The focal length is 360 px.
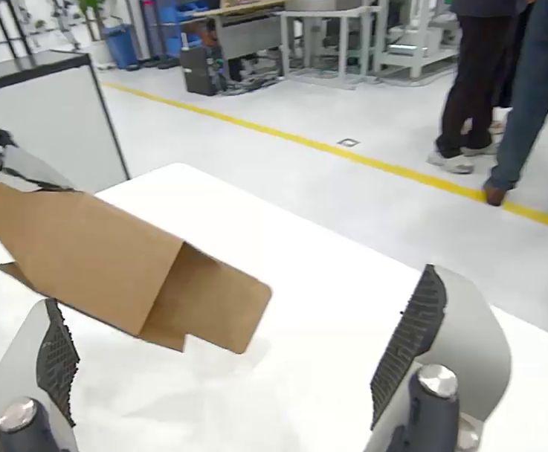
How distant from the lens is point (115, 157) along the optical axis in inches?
43.64

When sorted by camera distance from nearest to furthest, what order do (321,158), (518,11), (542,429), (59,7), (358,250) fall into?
(542,429) < (358,250) < (518,11) < (321,158) < (59,7)

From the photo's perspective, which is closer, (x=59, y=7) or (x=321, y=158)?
(x=321, y=158)

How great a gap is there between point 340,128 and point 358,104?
55.5cm

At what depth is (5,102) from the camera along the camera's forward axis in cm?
86.5

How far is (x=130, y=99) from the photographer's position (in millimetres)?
4134

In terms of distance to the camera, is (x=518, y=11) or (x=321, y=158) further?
(x=321, y=158)

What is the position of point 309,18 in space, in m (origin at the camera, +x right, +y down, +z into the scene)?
(0.354, -2.243, 4.207)

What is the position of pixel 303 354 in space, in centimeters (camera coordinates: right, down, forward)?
(3.1, 15.1, 40.4)

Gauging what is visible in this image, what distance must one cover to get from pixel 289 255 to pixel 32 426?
1.655 feet

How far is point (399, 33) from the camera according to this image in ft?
11.914

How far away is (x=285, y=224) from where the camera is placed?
63.5cm

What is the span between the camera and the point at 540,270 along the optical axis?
4.634 ft

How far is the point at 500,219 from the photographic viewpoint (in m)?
1.707

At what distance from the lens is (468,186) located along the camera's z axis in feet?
6.454

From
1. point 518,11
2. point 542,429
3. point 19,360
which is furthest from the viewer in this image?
point 518,11

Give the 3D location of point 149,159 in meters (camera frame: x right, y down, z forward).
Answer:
(-0.954, -0.483, 2.678)

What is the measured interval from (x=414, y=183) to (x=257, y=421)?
1.928 metres

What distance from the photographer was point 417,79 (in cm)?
353.5

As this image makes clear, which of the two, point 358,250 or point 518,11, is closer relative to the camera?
point 358,250

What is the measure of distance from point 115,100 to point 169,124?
1337mm

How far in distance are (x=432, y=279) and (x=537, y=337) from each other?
411 millimetres

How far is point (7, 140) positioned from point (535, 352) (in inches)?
21.90
